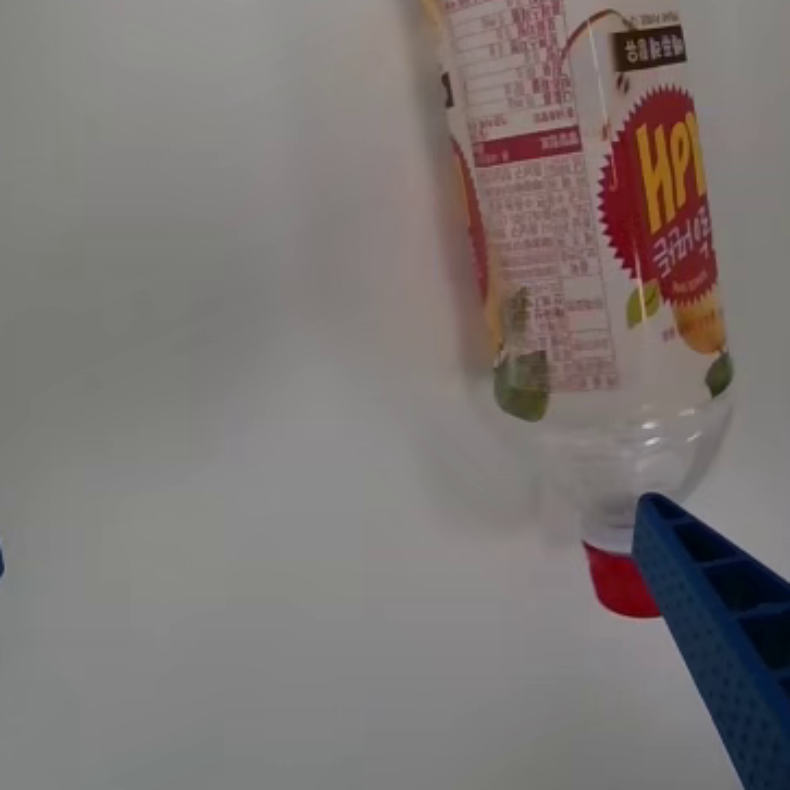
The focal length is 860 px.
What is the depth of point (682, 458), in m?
0.231
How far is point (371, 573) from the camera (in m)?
0.267
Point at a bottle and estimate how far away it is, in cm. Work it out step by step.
Pixel: (573, 129)
Endpoints: (476, 262), (710, 223)
Size in pixels = sqrt((710 - 476)^2 + (262 - 223)^2) = 237 px
Actual size: about 6.4 cm
Distance from the camera = focal length * actual size / size in pixels = 860 * 6.4 / 237 = 23.2 cm
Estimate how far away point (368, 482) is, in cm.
26.5
